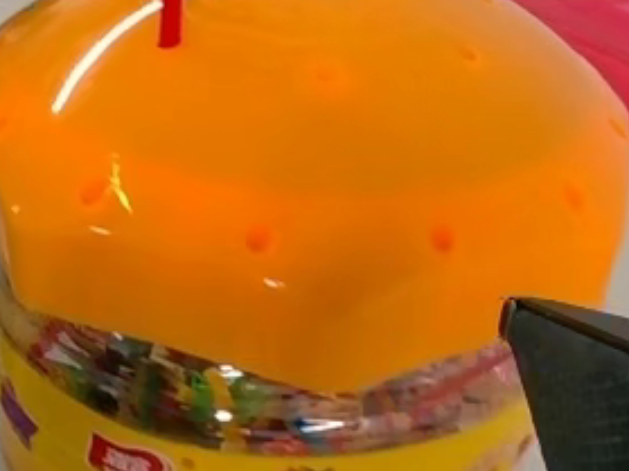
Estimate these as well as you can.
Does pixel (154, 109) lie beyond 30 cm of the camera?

no

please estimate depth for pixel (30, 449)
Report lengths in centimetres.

about 18 cm

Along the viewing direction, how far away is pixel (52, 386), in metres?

about 0.17 m

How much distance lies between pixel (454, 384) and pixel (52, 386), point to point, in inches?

about 3 in

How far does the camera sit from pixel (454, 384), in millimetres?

about 161 mm

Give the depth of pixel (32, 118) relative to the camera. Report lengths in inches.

about 6 in

